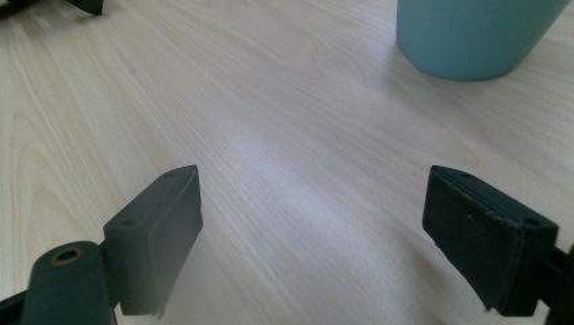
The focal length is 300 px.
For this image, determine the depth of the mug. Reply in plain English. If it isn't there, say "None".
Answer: Looking through the camera, the mug is about 14.1 cm away.
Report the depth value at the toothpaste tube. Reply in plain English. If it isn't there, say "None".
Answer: None
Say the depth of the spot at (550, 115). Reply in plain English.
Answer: From the look of it, the spot at (550, 115) is 14.0 cm from the camera.
